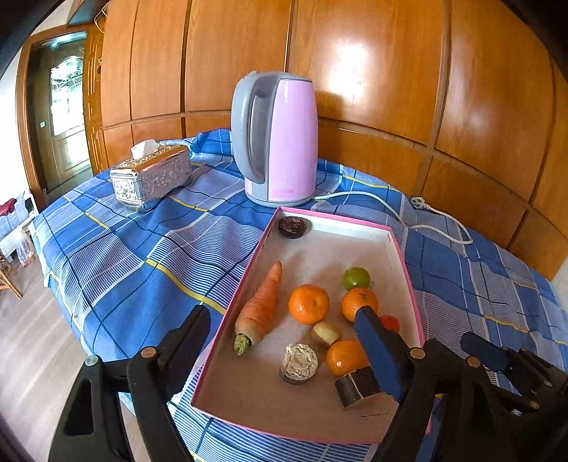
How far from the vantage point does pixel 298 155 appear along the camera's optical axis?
34.9 centimetres

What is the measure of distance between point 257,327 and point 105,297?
0.209 m

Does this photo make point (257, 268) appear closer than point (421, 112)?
Yes

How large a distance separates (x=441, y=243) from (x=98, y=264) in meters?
0.608

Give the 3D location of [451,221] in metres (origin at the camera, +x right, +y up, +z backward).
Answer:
(0.420, 0.065, -0.417)

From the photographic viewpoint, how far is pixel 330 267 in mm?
283

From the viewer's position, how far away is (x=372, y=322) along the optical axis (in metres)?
0.091

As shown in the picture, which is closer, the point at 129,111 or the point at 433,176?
the point at 433,176

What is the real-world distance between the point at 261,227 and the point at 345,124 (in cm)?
35.5

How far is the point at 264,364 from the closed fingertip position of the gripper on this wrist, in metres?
0.085

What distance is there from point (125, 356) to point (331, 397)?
0.204m

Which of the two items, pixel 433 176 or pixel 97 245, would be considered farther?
pixel 433 176

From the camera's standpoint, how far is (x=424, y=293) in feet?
0.863

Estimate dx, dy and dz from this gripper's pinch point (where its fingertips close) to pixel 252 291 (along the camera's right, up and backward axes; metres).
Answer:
(-0.031, -0.013, -0.100)

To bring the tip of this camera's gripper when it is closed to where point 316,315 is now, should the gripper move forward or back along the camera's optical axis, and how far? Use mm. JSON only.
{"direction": "forward", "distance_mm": 65}

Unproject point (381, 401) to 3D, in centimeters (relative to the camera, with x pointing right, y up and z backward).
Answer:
(9.0, -13.9, -14.6)

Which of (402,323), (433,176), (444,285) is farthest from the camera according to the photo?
(433,176)

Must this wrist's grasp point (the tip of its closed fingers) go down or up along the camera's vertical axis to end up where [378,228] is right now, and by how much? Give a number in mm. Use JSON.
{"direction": "up", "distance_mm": 65}

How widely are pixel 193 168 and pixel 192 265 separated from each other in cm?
37.5

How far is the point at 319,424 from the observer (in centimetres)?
13.2

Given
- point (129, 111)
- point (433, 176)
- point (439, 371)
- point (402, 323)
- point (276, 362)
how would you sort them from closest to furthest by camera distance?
point (439, 371)
point (276, 362)
point (402, 323)
point (433, 176)
point (129, 111)

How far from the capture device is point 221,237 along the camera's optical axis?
0.312m

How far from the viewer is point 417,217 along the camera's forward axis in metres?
0.435

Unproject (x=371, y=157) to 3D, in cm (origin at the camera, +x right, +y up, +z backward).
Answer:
(22.5, 22.5, -48.4)

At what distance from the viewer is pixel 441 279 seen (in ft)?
0.944

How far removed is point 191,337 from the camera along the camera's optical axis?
0.274ft

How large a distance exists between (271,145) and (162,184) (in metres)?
0.250
